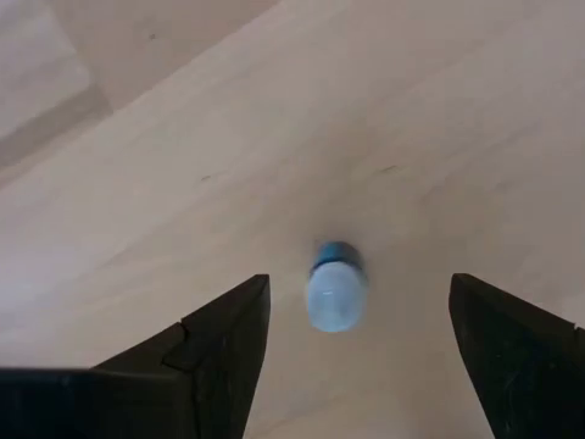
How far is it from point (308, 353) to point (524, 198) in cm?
9.9

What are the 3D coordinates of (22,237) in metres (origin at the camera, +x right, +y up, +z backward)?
(-0.108, -0.007, -0.162)

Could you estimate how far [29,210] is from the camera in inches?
6.26

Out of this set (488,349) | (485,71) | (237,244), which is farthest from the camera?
(237,244)

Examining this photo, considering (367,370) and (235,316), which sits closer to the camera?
(235,316)

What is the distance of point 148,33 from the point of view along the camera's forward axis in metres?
0.14

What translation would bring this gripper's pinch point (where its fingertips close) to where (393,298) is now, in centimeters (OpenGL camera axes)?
(2.3, -1.0, -3.9)

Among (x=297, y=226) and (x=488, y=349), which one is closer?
(x=488, y=349)

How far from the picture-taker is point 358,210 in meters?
0.14

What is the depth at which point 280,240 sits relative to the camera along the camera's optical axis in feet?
0.49

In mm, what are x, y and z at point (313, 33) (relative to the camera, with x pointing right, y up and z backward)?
(7, 63, -133)

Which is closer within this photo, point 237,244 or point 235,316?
point 235,316

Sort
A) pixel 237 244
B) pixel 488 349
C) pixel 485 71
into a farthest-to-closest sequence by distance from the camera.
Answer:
pixel 237 244
pixel 485 71
pixel 488 349

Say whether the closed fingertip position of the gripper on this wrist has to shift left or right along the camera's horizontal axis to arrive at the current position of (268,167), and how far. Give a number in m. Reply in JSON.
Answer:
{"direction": "left", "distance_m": 0.024}

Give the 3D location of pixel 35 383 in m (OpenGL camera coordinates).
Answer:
(-0.023, -0.015, -0.036)

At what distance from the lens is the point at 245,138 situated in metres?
0.14

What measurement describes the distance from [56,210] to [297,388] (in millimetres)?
119

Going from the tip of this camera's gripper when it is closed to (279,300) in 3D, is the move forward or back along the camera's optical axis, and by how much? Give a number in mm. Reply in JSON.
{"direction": "forward", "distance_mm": 45}

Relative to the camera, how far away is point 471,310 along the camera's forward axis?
0.293ft

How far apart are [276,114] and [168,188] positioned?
49mm

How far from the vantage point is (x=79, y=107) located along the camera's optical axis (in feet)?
0.49

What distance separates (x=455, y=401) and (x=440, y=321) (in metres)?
0.04

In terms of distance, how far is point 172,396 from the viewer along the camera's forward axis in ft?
0.21

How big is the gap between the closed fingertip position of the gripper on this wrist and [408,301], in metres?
0.05

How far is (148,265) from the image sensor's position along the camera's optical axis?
15.7 cm

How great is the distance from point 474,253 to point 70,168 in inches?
6.09

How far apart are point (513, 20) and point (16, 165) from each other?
0.19 metres
